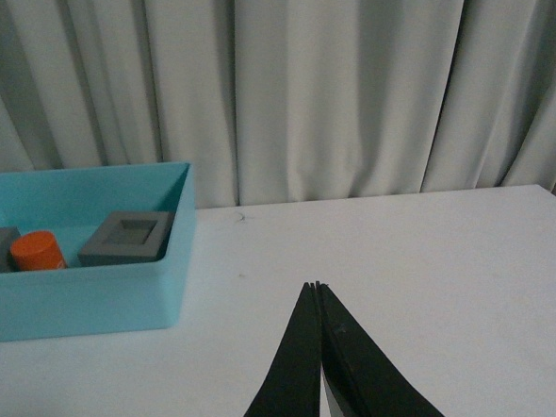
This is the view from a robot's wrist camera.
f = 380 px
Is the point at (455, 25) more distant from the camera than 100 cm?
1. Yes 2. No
2
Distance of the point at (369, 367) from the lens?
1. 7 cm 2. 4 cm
1
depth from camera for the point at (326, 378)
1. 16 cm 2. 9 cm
2
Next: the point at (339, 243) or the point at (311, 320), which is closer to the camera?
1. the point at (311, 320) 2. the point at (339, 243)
1
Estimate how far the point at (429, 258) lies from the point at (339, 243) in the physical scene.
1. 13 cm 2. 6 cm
1
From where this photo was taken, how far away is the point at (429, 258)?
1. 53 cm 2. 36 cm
1
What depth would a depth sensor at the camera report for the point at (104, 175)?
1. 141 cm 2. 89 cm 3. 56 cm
3
